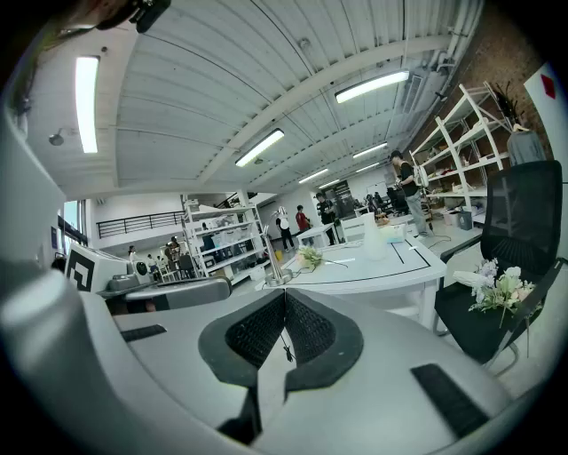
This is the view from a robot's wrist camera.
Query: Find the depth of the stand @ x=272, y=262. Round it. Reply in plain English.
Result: In camera coordinates, the stand @ x=272, y=262 has a depth of 66 cm.
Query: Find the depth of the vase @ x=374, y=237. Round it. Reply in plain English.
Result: In camera coordinates, the vase @ x=374, y=237 has a depth of 50 cm.
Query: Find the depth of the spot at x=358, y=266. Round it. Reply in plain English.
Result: In camera coordinates, the spot at x=358, y=266 has a depth of 53 cm.
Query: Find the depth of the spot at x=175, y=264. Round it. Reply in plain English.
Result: In camera coordinates, the spot at x=175, y=264 has a depth of 346 cm.
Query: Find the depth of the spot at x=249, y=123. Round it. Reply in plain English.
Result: In camera coordinates, the spot at x=249, y=123 has a depth of 195 cm.
